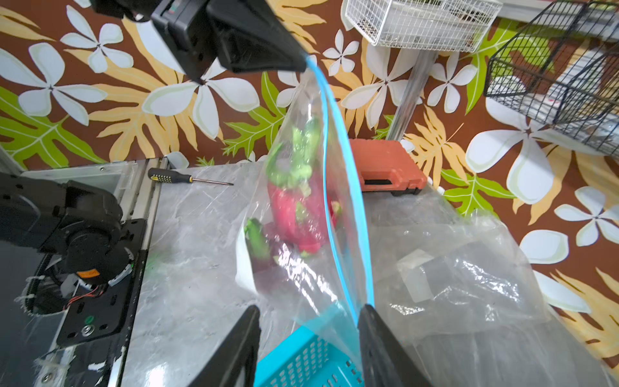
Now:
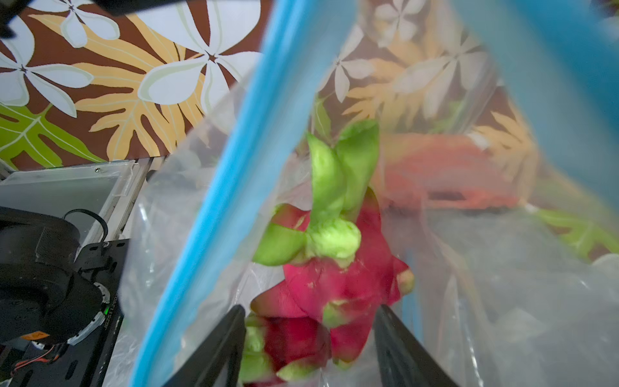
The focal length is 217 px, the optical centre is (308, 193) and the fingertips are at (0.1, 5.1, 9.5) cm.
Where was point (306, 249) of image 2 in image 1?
[287, 183]
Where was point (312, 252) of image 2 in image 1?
[290, 184]
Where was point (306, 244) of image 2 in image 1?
[287, 180]
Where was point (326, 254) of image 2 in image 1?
[296, 183]
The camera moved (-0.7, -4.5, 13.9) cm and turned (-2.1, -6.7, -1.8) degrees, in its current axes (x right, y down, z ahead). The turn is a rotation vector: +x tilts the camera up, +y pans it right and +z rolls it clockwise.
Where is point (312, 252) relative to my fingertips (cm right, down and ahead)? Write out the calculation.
Match in image 1: (290, 184)
Lens distortion: small, but non-square pixels can throw off triangulation
Depth by eye ~ 11.6 cm
Right of the camera ~ 0.2 cm
Down from the camera ~ 2.9 cm
Offset = (right, down, depth) - fingertips = (0.2, 2.9, 11.6) - (0.1, 5.1, 9.5) = (0.1, -2.2, 2.1) cm
Between the fingers? no
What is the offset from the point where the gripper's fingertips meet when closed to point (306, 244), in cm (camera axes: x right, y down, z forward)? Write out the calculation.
Match in image 1: (287, 180)
Lens distortion: small, but non-square pixels can throw off triangulation
Depth by eye ~ 11.6 cm
Right of the camera = (x - centre x) * depth / focal length = (306 - 308) * 11.6 / 217 = -0.1 cm
Down from the camera = (y - centre y) * depth / focal length = (244 - 193) * 11.6 / 217 = 2.7 cm
Offset = (right, down, depth) - fingertips = (-0.1, 2.7, 11.6) - (0.1, 5.1, 9.5) = (-0.2, -2.4, 2.1) cm
Between the fingers? no
